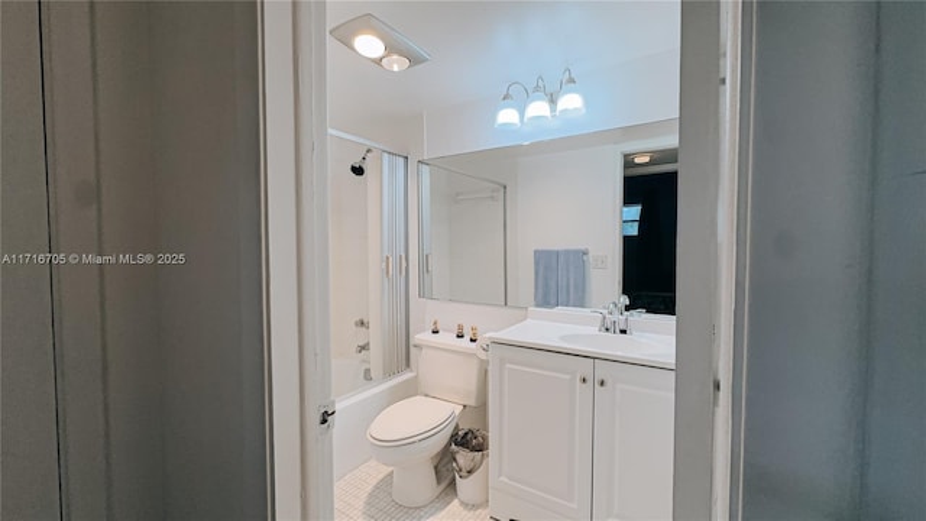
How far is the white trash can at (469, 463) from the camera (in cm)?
181.3
